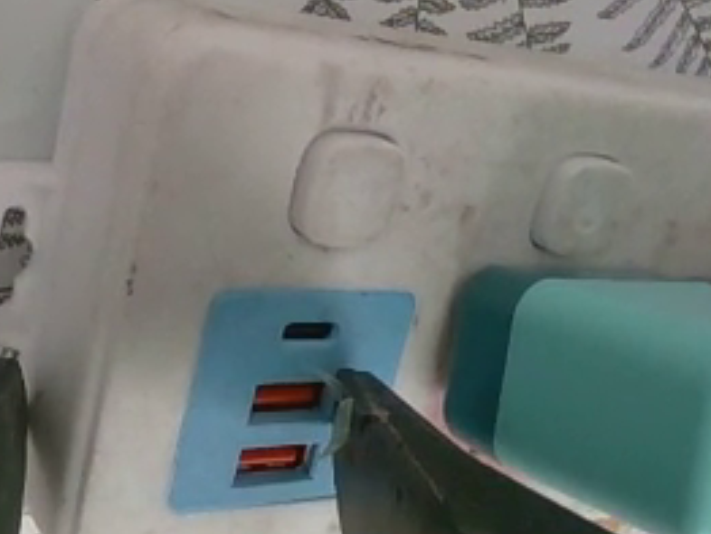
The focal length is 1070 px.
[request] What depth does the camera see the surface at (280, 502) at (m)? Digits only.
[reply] 0.15
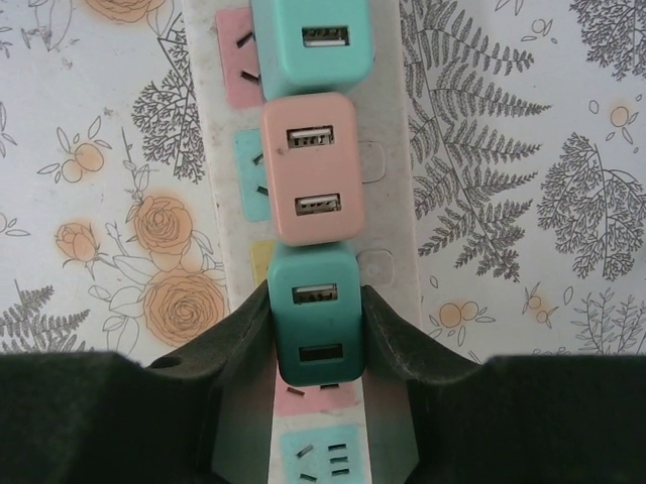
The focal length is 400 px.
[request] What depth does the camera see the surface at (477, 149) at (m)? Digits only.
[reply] 0.18
